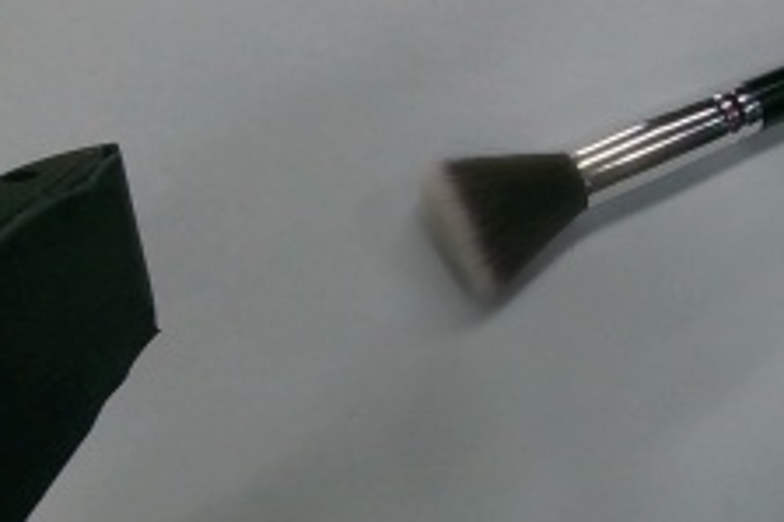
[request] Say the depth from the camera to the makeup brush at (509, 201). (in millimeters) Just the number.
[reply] 152
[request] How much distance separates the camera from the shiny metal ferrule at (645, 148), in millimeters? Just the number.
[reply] 166
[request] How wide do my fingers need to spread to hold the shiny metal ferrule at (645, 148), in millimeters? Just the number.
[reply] 13
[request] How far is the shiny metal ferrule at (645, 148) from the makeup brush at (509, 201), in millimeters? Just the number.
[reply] 36
